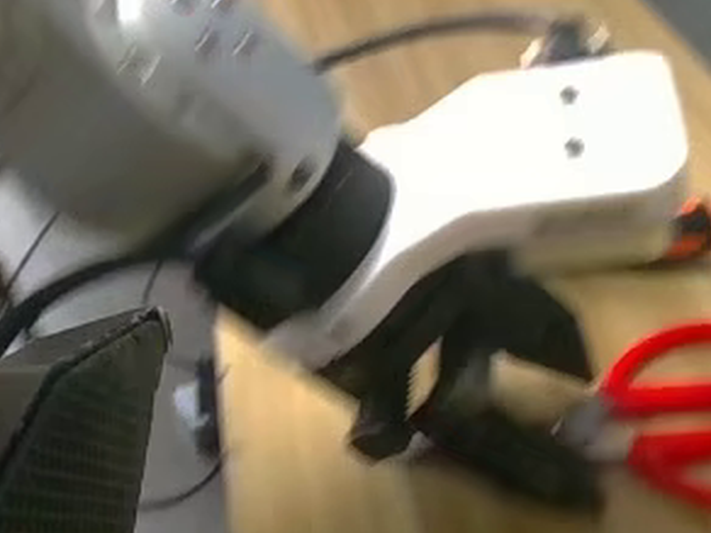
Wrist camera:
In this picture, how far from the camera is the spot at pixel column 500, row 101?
Roughly 236mm.
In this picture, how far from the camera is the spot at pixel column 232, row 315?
Roughly 232mm.
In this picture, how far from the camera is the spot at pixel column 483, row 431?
Roughly 264mm.
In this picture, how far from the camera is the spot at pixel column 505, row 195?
Roughly 216mm.
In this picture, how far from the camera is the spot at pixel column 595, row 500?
Roughly 286mm.
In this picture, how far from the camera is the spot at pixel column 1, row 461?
Roughly 71mm.
